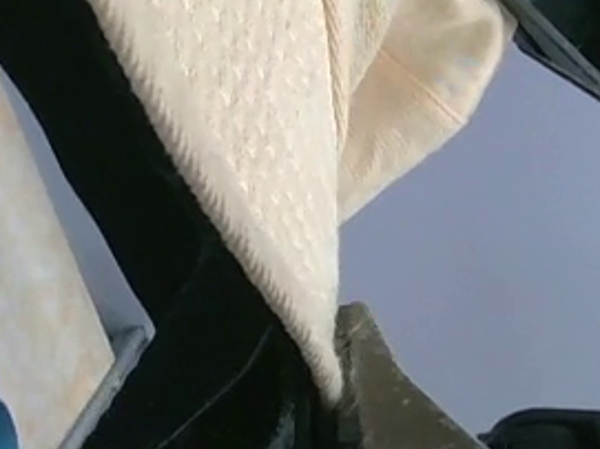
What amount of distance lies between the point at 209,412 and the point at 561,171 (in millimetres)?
728

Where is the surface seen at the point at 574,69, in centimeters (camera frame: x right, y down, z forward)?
(8.8, -5.0, 27.3)

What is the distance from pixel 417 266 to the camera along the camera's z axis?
83.7cm

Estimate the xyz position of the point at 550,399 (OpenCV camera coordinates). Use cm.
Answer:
(25.5, 17.8, 87.6)

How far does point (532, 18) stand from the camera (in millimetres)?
253

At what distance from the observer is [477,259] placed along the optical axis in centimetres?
82.4

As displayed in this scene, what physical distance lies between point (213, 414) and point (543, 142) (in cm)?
71.5

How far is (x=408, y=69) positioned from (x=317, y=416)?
0.162 metres

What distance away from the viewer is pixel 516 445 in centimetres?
53.3

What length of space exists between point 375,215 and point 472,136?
12.0 centimetres

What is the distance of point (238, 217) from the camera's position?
8.4 cm

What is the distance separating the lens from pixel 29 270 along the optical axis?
2.401 ft

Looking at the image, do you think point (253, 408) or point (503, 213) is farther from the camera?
point (503, 213)

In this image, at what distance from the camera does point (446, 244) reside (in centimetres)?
82.2

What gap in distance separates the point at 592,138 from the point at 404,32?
566 millimetres

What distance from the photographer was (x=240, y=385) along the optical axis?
9.7 cm

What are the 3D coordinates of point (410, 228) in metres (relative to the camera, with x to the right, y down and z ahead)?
(0.105, 0.004, 0.821)

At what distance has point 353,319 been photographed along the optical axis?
132 mm

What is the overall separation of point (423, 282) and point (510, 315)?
0.091m
